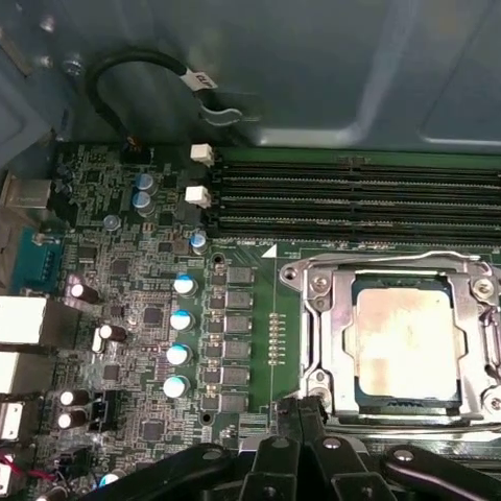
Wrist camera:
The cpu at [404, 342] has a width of 45 millimetres.
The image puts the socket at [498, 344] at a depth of 168 millimetres.
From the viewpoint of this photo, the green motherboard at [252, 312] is 177 millimetres away.
